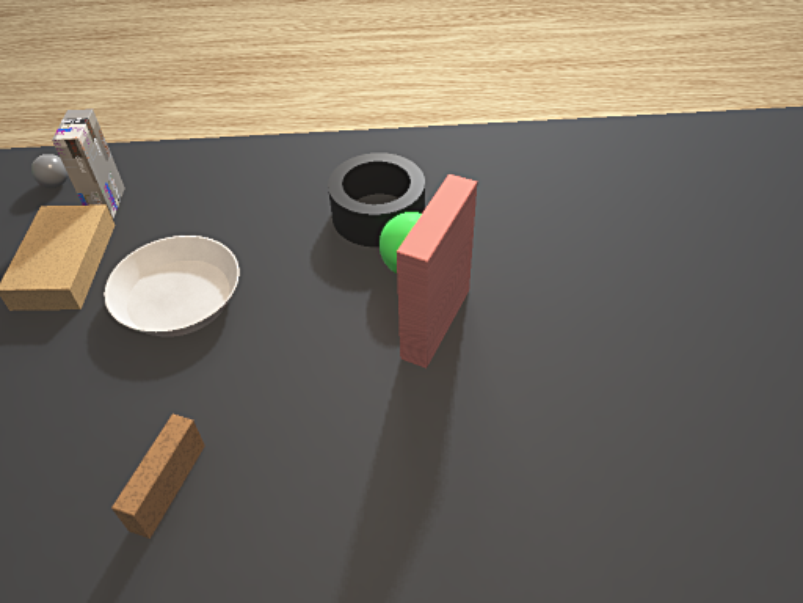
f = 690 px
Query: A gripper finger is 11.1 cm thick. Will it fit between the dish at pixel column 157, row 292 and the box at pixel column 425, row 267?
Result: Yes
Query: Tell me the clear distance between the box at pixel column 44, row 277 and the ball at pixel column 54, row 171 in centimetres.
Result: 6.1
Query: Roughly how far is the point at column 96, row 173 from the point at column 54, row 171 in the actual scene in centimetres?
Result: 9.6
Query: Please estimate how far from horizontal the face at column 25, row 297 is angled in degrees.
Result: 88
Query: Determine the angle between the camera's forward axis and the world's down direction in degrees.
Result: 42
